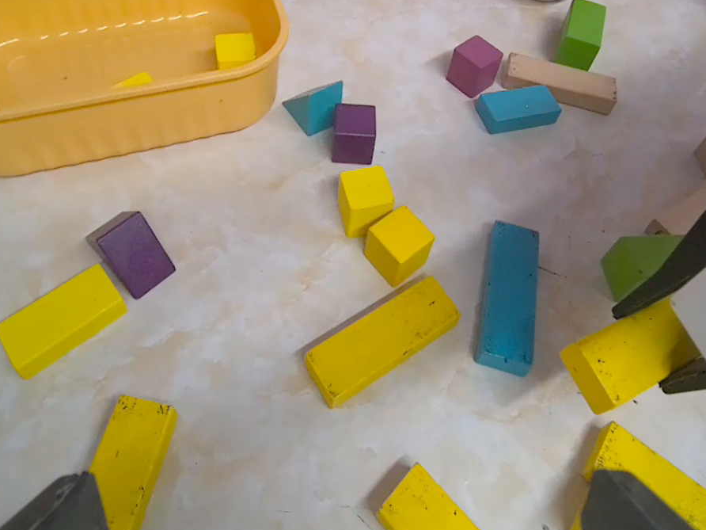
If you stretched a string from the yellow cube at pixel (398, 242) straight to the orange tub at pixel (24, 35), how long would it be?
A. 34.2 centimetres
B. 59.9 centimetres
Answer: A
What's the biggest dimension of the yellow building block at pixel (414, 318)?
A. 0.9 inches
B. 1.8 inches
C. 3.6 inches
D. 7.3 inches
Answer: C
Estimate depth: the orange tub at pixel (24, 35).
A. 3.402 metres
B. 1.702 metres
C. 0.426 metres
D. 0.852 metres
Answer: C
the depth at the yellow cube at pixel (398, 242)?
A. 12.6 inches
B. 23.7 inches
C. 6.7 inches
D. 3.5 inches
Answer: A
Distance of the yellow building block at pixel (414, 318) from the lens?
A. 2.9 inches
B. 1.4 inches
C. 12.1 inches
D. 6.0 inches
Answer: C
